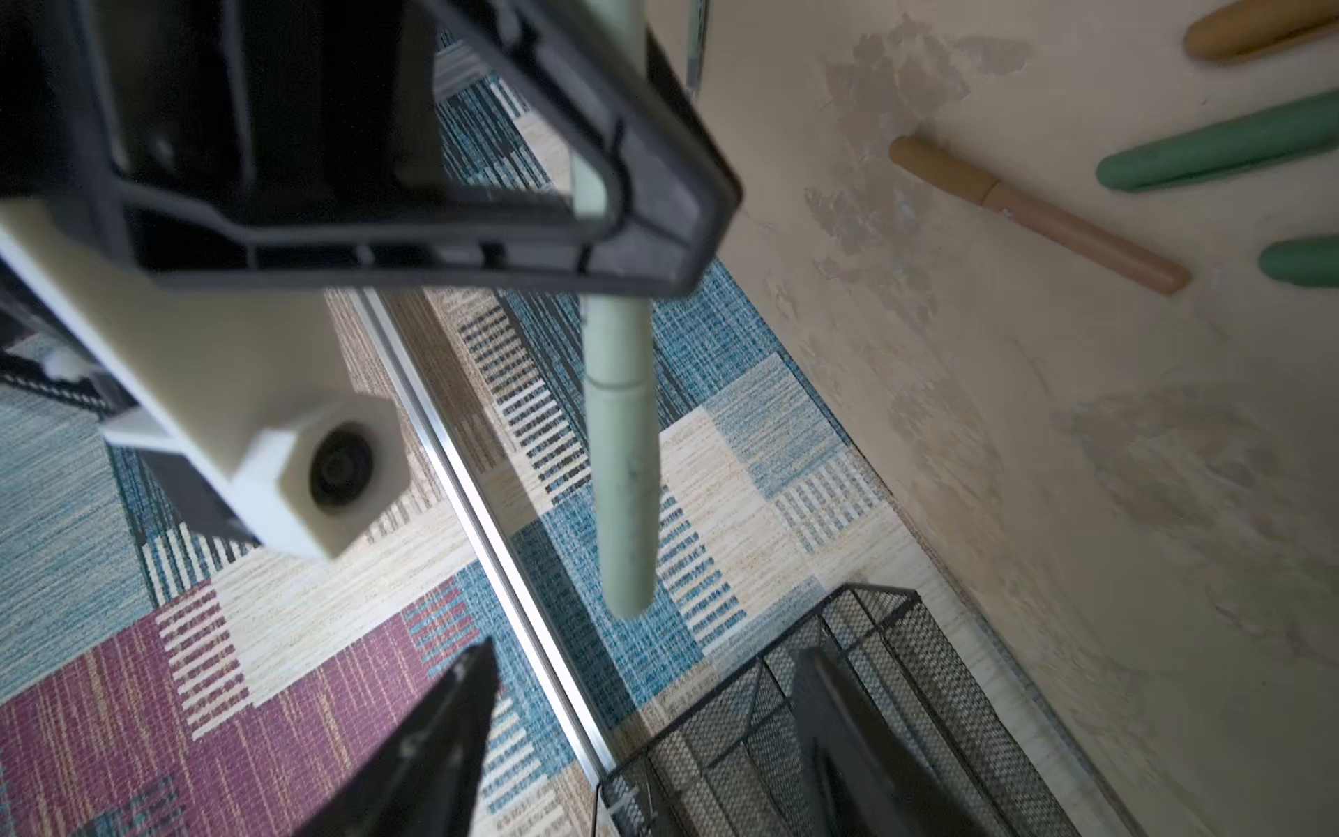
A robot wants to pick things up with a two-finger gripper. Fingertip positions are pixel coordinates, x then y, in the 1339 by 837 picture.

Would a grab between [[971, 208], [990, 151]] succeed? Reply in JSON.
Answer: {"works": true}

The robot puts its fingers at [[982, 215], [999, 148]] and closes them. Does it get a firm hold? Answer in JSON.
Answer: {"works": true}

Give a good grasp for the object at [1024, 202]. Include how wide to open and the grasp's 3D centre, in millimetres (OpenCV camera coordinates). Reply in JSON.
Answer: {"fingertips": [[1004, 229], [1036, 166]], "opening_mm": 32, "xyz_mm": [178, -90, 221]}

